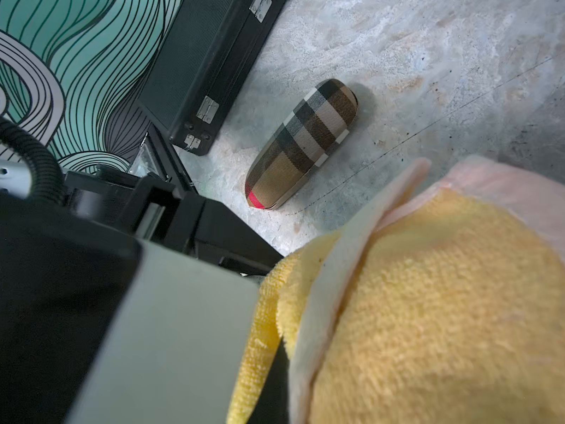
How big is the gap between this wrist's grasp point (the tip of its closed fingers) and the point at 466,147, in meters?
0.194

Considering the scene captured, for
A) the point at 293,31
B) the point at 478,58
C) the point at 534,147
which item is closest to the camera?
the point at 534,147

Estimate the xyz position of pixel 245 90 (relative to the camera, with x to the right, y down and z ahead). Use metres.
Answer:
(-0.058, -0.188, 0.403)

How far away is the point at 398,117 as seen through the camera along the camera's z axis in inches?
8.96

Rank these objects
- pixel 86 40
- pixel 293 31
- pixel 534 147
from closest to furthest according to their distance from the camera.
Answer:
pixel 534 147 < pixel 293 31 < pixel 86 40

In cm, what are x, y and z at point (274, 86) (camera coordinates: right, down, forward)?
(-0.9, -17.7, 36.0)

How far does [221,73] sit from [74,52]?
323 mm

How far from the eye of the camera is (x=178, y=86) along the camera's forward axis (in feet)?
1.335

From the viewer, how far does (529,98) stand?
0.163 m

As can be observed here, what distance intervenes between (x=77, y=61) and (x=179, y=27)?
8.52 inches

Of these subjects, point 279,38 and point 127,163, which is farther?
point 127,163

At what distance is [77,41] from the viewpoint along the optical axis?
0.484m

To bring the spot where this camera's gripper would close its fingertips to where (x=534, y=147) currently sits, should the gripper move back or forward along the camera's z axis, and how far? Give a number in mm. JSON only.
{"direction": "forward", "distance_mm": 39}

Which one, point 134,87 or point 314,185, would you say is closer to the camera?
point 314,185

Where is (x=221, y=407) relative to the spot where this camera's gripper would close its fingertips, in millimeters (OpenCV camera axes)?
(-26, -18, -49)

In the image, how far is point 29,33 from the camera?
1.494 feet

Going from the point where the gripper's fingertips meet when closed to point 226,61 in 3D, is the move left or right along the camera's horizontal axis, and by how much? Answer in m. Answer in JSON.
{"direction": "left", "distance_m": 0.099}

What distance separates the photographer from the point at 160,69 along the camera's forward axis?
46.9cm

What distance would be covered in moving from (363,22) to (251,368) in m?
0.353

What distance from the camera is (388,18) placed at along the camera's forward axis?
26.0 cm

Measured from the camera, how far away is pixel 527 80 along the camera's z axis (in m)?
0.166

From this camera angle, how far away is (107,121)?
1.896 ft

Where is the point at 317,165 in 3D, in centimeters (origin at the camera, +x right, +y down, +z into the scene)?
(4.1, -4.9, 26.5)

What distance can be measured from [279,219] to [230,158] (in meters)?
0.151

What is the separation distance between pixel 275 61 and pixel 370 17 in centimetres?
14.9

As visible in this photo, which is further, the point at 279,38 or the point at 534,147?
the point at 279,38

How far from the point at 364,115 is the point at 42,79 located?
0.599 metres
